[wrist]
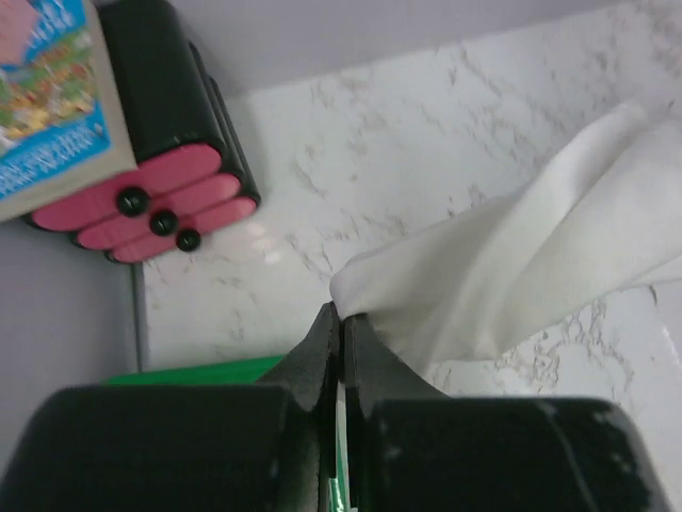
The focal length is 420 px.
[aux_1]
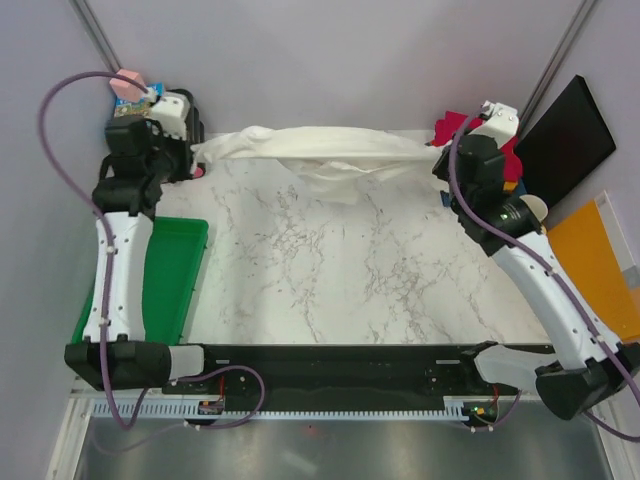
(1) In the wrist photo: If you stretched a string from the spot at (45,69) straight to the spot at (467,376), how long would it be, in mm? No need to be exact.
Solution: 507
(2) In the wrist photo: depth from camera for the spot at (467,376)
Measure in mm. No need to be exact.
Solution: 461
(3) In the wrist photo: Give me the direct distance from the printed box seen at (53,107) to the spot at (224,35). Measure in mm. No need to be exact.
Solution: 227
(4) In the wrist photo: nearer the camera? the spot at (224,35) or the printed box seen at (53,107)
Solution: printed box seen at (53,107)
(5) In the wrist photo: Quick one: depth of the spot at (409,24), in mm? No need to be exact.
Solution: 542
